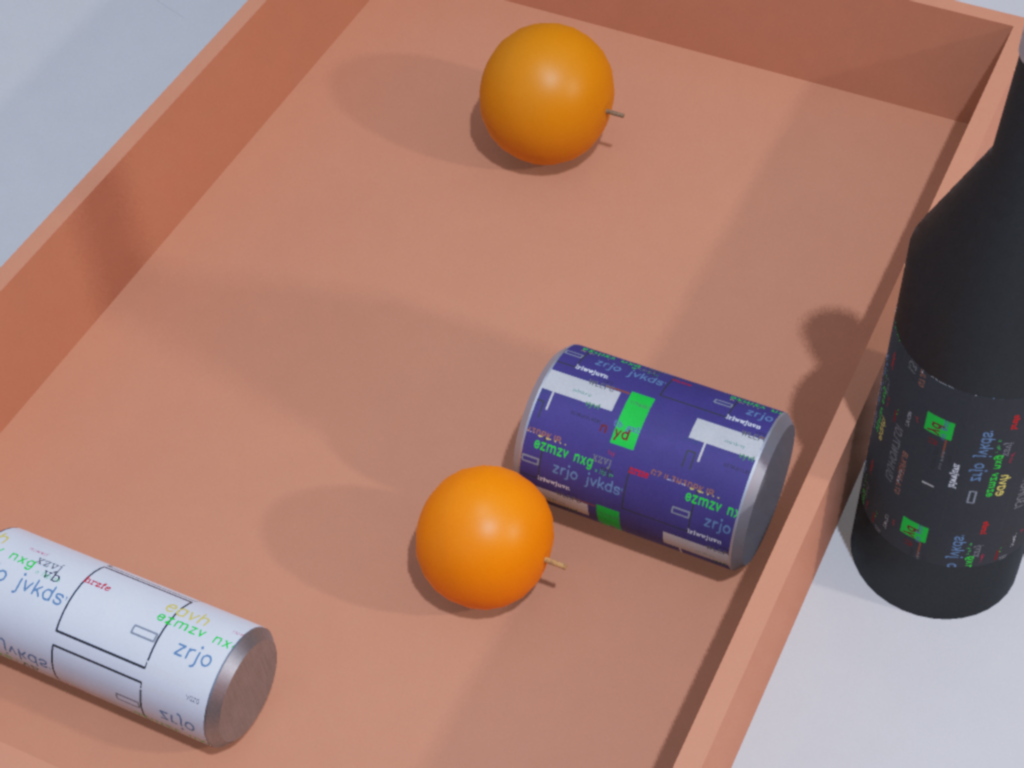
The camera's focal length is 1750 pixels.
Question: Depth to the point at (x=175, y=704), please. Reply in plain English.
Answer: Relative to the camera, the point at (x=175, y=704) sits at a depth of 71.2 cm.

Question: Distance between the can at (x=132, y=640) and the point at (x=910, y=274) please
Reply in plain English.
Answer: The actual distance between the can at (x=132, y=640) and the point at (x=910, y=274) is close to 34.4 cm.

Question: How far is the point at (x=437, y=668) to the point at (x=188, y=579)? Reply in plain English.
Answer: The distance from the point at (x=437, y=668) to the point at (x=188, y=579) is 12.5 cm.

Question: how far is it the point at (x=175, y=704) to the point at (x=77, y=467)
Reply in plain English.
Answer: The point at (x=175, y=704) and the point at (x=77, y=467) sit about 17.6 cm from each other.

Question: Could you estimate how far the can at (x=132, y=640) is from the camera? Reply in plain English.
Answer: The image puts the can at (x=132, y=640) at a depth of 71.8 cm.

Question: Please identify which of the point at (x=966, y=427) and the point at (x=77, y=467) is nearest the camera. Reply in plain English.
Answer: Between the point at (x=77, y=467) and the point at (x=966, y=427), the nearer to the camera turns out to be the point at (x=966, y=427).

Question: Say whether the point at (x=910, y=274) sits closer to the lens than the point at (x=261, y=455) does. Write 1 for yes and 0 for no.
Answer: 1

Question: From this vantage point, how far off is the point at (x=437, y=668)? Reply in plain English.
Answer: The camera is separated from the point at (x=437, y=668) by 76.5 cm.

